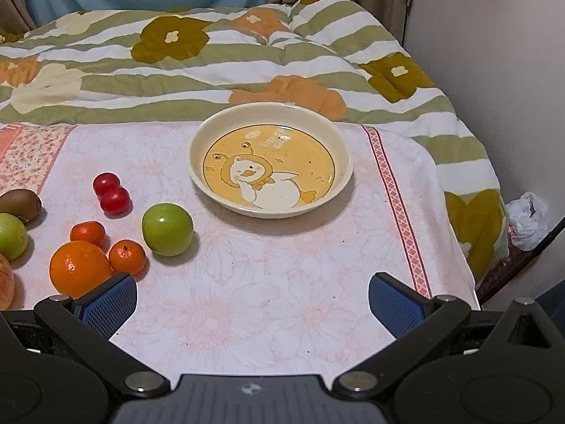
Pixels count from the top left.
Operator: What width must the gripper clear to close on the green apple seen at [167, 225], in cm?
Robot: The green apple seen at [167, 225] is roughly 4.9 cm across.
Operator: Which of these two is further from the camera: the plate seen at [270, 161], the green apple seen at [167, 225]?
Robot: Looking at the plate seen at [270, 161] and the green apple seen at [167, 225], the one further back is the plate.
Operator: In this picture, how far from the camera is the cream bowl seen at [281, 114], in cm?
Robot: From the viewpoint of this photo, the cream bowl seen at [281, 114] is 49.2 cm away.
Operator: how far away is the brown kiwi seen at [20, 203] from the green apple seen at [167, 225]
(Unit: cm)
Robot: Taking depth into account, the green apple seen at [167, 225] and the brown kiwi seen at [20, 203] are 18.9 cm apart.
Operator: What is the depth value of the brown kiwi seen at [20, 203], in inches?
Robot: The camera sees the brown kiwi seen at [20, 203] at a depth of 14.2 in.
